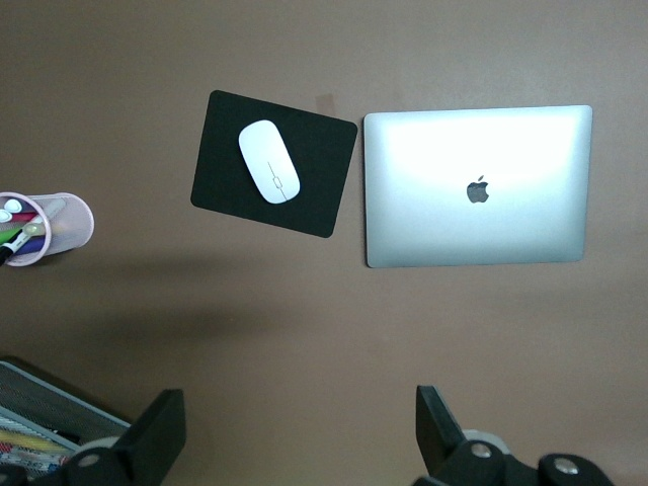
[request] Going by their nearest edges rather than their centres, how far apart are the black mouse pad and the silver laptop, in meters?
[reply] 0.012 metres
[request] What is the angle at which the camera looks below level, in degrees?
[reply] 81°
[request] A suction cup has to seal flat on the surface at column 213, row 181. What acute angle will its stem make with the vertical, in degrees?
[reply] 0°
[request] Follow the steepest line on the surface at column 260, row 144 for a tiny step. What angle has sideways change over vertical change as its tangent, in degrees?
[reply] 82°
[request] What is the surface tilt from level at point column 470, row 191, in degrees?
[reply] 0°
